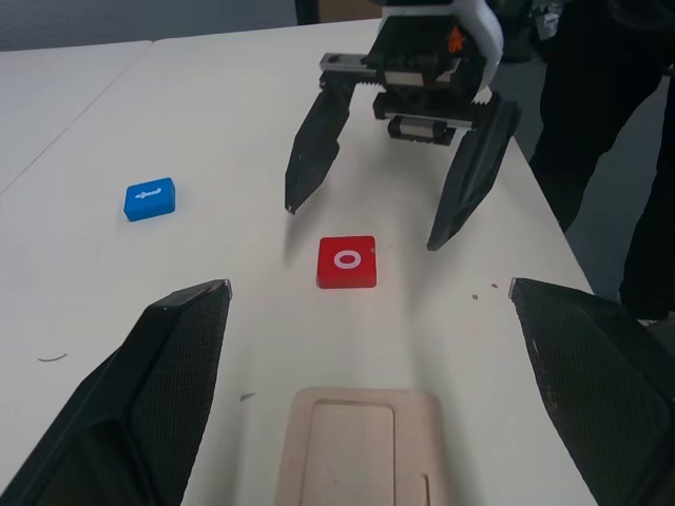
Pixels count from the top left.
The z-distance from the camera to the spot at pixel [346, 221] is 27.8 cm.
The z-distance from the camera to the spot at pixel [521, 235] is 25.4 cm.
The z-distance from the camera to the spot at pixel [616, 319] is 7.1 cm.
The z-distance from the camera to the spot at pixel [474, 472] is 16.2 cm.
The z-distance from the camera to the spot at pixel [81, 422] is 5.7 cm.
The z-distance from the camera to the spot at pixel [619, 458] is 6.7 cm.
